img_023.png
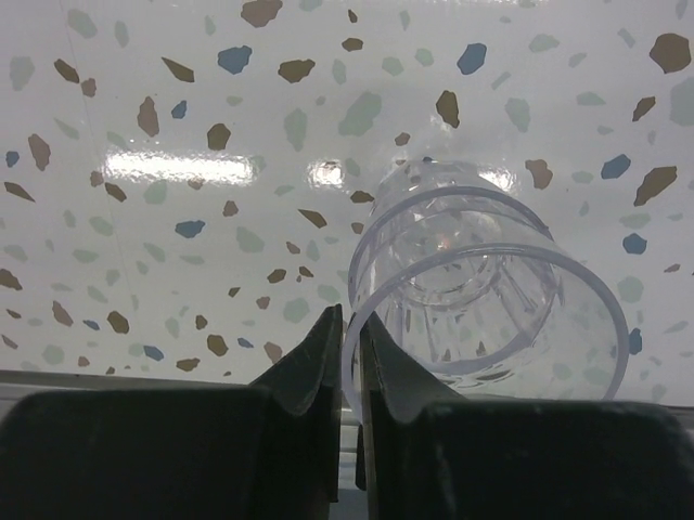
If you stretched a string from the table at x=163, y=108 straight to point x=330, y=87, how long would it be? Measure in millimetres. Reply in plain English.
Best guess: 93mm.
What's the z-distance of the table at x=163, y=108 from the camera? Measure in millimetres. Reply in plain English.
About 232mm.
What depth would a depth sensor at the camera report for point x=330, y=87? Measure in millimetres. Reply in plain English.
Looks like 222mm.
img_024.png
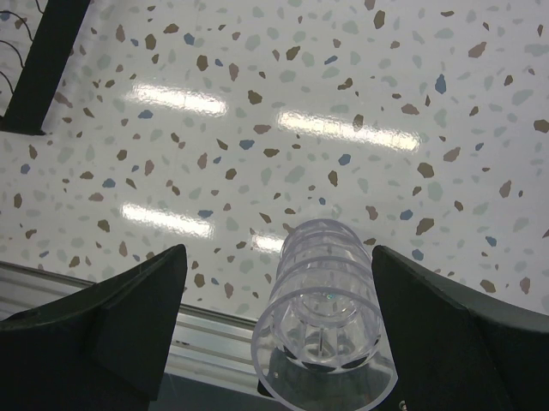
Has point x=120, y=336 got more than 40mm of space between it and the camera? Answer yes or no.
Yes.
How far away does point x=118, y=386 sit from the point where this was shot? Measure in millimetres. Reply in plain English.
87mm from the camera.
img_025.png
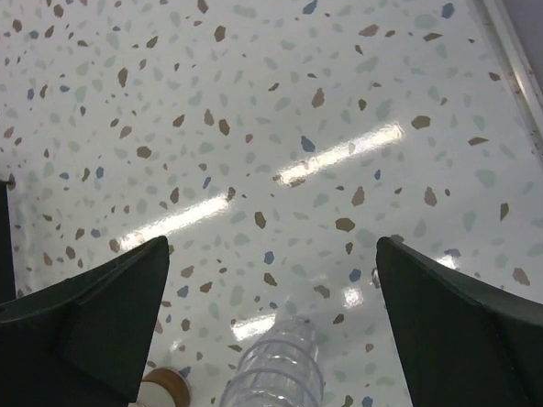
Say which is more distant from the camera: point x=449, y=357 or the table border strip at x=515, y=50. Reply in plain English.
Probably the table border strip at x=515, y=50.
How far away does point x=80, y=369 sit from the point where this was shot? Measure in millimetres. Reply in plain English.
Close to 83mm.
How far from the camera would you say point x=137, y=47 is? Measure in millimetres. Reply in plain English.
Looks like 459mm.
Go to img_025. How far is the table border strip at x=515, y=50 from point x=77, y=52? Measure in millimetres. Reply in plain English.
~528mm
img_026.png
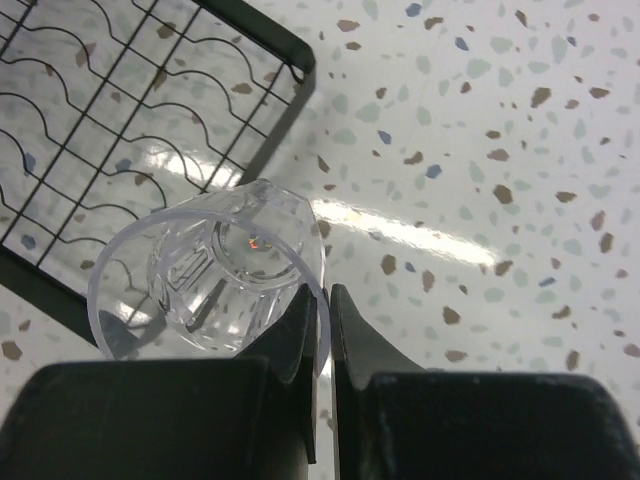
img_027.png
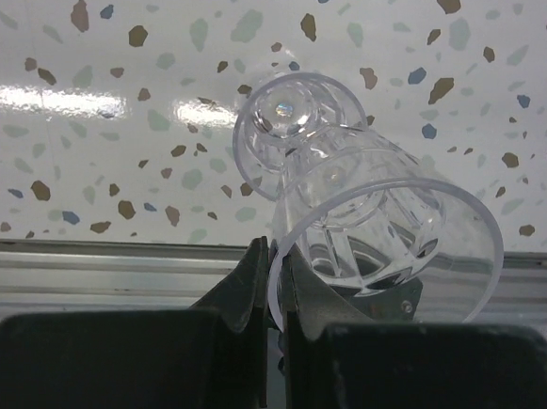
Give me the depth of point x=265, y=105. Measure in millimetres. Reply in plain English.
I'd estimate 293mm.
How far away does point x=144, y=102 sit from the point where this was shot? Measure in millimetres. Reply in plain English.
The camera is 291mm from point x=144, y=102.
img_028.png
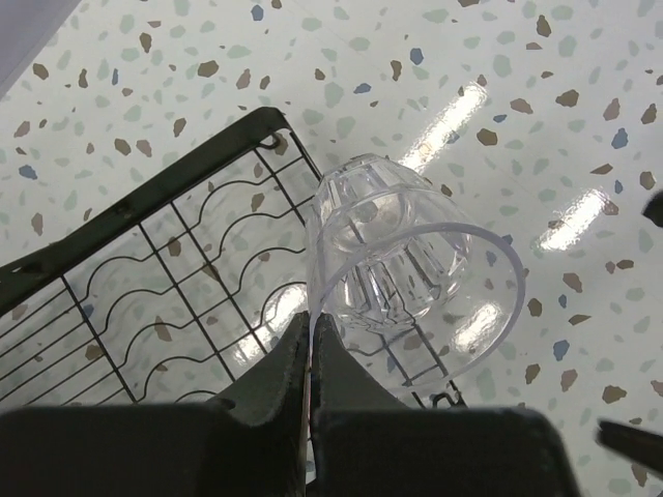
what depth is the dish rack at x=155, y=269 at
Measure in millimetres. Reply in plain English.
Somewhere near 378mm.
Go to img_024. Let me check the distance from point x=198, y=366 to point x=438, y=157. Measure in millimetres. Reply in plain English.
407mm or so.
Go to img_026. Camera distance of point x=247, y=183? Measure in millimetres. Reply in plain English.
Close to 344mm.
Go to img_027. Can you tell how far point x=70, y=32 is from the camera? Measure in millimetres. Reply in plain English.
265mm or so.
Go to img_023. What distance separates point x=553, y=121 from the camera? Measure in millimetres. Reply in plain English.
I'd estimate 224mm.
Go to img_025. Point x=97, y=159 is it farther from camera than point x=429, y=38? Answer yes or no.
Yes.
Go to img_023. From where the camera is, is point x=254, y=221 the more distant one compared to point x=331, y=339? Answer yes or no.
Yes.
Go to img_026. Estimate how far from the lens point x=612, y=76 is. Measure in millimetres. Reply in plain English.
It's about 381mm away.
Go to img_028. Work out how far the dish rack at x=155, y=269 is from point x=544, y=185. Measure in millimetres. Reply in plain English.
Around 362mm.
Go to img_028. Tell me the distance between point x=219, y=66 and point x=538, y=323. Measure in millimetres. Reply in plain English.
It's about 377mm.
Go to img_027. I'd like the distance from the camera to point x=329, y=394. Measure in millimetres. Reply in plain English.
Estimated at 37mm.
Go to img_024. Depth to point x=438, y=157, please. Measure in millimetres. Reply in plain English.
Somewhere near 396mm.
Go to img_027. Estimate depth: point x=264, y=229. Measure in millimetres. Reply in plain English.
That's 355mm.
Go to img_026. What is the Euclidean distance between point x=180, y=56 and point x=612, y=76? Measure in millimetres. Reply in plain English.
Around 418mm.
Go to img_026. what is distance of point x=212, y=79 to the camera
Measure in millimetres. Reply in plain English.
That's 368mm.
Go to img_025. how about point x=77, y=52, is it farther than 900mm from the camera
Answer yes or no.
No.
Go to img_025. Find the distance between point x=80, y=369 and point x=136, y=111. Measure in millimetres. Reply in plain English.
I get 430mm.
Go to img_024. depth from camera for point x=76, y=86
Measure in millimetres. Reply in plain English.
Approximately 430mm.
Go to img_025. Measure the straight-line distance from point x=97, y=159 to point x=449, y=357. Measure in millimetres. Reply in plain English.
487mm or so.
